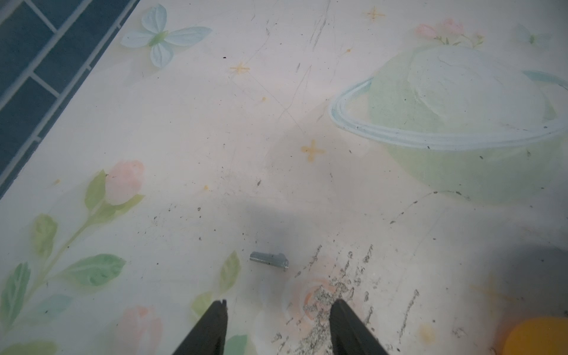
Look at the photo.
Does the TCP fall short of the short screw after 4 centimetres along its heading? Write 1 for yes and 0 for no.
1
